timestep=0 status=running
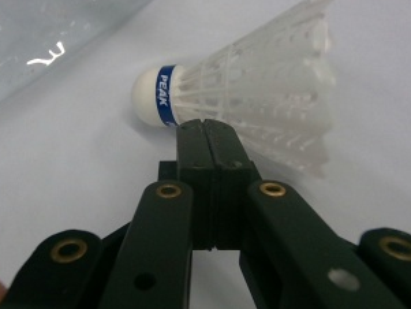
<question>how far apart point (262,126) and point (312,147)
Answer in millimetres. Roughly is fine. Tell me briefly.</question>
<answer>Straight line: 18 mm.</answer>
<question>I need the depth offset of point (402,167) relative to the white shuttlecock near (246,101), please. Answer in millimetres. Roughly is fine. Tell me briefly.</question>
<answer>Point (402,167) is 23 mm farther back.</answer>
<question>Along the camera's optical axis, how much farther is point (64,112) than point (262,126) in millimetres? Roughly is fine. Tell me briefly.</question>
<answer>I'd say 28 mm.</answer>
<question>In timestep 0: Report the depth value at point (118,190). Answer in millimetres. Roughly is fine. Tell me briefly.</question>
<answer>It's about 125 mm away.</answer>
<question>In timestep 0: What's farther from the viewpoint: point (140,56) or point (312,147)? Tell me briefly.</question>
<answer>Point (140,56) is deeper.</answer>
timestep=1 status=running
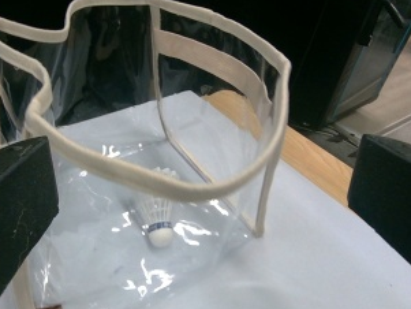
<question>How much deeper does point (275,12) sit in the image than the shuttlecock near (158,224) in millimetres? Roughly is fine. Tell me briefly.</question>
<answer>Roughly 992 mm.</answer>
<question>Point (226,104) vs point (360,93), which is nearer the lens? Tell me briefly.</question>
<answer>That would be point (226,104).</answer>
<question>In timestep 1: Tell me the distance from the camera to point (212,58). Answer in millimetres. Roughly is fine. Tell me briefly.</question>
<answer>Approximately 309 mm.</answer>
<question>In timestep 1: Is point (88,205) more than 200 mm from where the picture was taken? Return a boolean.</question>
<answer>true</answer>
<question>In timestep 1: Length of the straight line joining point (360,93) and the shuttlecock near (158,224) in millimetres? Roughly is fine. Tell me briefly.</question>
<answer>Roughly 1751 mm in a straight line.</answer>
